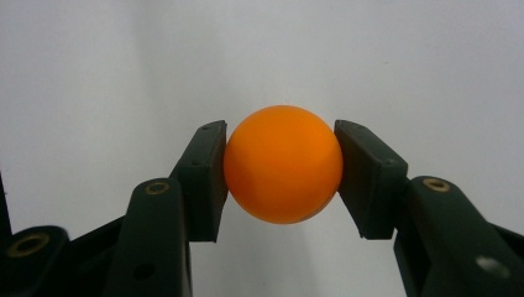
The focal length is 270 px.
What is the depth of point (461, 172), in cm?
19.4
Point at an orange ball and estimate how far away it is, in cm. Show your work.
Pixel: (282, 156)
Endpoints: (241, 206), (324, 122)
Size in the image = √((324 - 241)² + (206 - 122)²) = 118 px
Physical size ≈ 4.1 cm
Depth = focal length · physical size / size in the image = 270 · 4.1 / 118 = 9.4 cm
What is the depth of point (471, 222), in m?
0.058
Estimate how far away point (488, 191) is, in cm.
19.1
